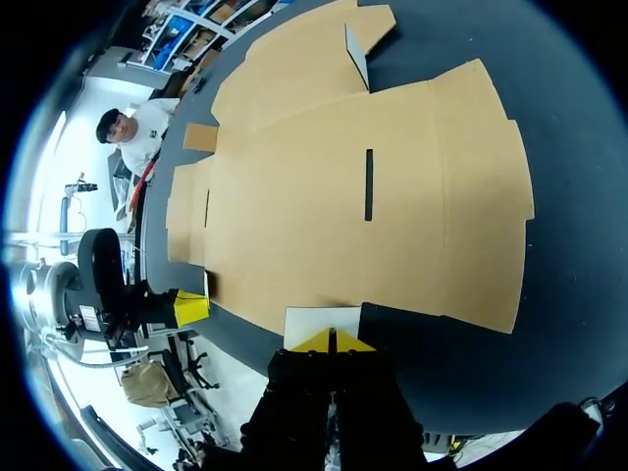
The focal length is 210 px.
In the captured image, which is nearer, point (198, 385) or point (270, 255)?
point (270, 255)

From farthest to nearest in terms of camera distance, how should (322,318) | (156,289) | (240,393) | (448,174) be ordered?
(240,393) > (156,289) > (322,318) > (448,174)

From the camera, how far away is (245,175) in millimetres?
171

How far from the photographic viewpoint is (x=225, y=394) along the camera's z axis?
1610 mm

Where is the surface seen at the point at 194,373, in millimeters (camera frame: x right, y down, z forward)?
(-1537, 1387, 1674)

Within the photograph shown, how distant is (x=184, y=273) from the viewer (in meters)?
0.244

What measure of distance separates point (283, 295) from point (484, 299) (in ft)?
0.417

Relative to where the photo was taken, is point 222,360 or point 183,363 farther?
point 183,363

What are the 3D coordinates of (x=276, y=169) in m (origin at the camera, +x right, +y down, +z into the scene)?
(-0.043, -0.065, 0.151)

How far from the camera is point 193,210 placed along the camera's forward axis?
223 millimetres

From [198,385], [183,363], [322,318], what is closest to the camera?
[322,318]

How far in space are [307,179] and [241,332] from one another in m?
0.147

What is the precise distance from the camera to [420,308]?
96 millimetres

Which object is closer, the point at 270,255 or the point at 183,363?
the point at 270,255

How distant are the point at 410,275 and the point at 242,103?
0.857 ft

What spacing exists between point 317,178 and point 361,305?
85 millimetres

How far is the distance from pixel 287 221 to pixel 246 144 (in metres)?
0.106

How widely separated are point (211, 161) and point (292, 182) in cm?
15.6

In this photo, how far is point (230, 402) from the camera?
157.8cm

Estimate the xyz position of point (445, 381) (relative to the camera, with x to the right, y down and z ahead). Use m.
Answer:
(0.066, 0.074, 0.087)

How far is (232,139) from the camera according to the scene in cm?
19.1

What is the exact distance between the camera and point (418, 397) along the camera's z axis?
0.308ft

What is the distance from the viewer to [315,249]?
130mm
